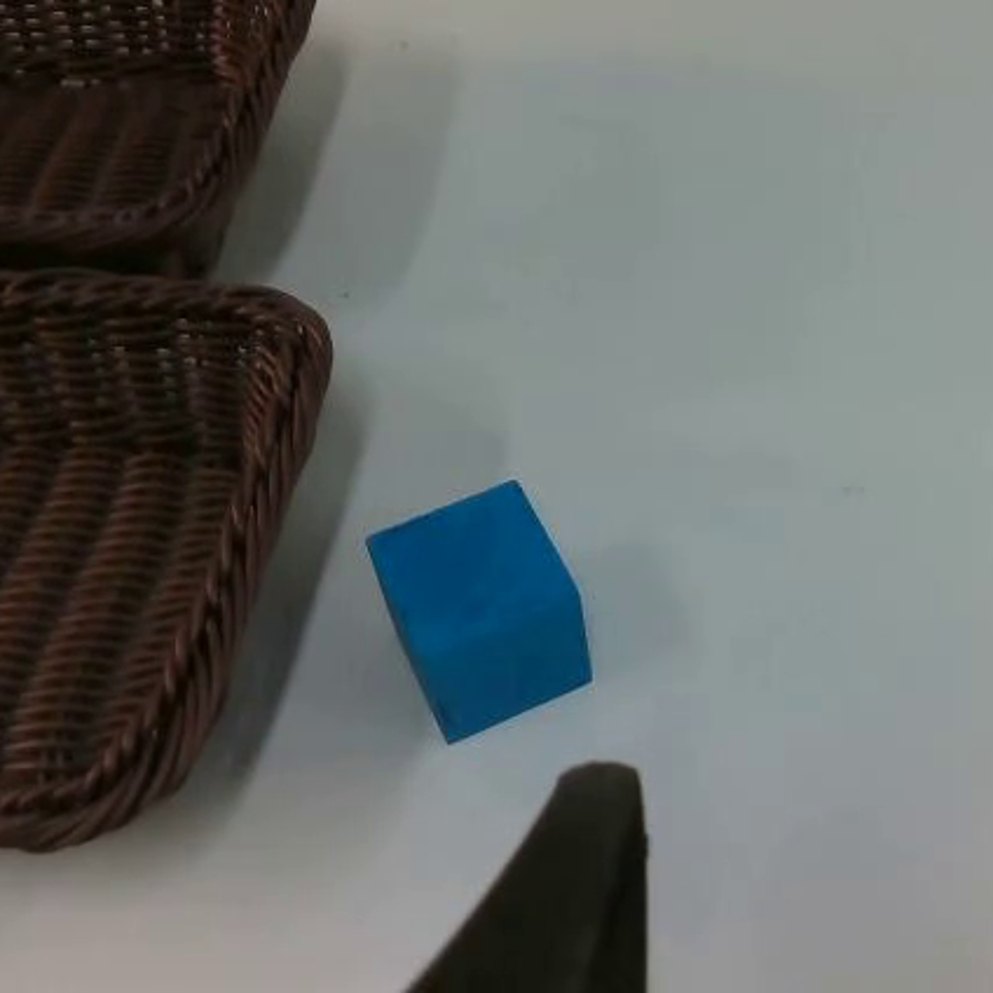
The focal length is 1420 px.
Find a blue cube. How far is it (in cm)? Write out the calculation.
Pixel: (481, 610)
Edge pixels: (444, 506), (529, 710)
Apparent span = √((529 - 444)² + (710 - 506)²) = 221 px
True span ≈ 6.8 cm
Depth = focal length × true span / apparent span = 1420 × 6.8 / 221 = 43.7 cm
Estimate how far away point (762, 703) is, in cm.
44.3
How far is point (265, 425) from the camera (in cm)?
43.5
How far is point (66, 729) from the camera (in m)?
0.42
